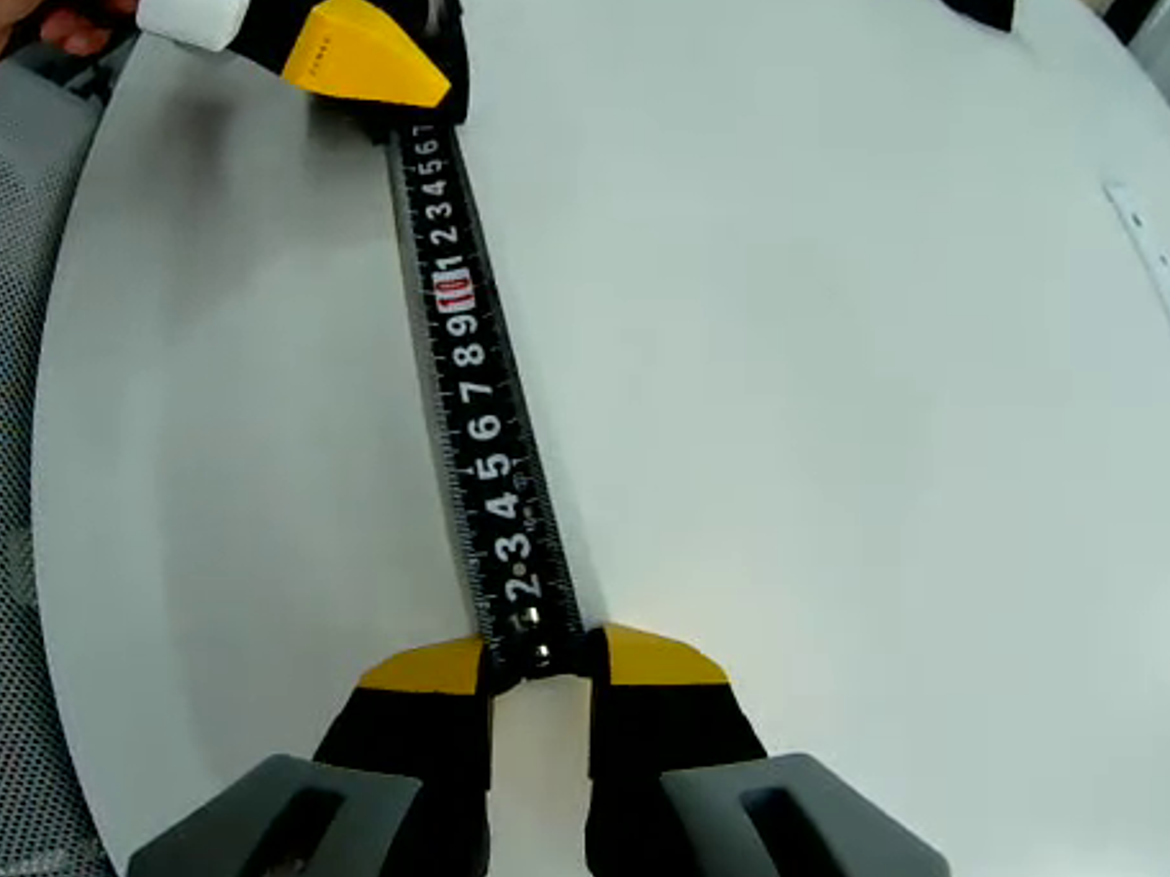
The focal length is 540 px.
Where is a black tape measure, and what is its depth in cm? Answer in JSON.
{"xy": [511, 550], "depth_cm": 11.4}
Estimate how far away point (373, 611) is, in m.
0.130
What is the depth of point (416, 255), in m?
0.147
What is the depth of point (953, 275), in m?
0.157
